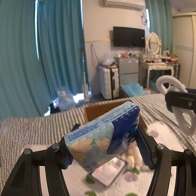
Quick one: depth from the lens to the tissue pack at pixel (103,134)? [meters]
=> 0.072 metres.
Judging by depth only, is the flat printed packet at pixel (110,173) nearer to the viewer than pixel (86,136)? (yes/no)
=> No.
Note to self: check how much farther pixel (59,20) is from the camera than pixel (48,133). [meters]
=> 1.012 metres.
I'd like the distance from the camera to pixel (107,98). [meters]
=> 1.906 metres.
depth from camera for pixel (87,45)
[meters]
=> 1.780 metres.
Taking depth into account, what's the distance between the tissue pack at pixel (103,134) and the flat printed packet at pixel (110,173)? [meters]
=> 0.272 metres.
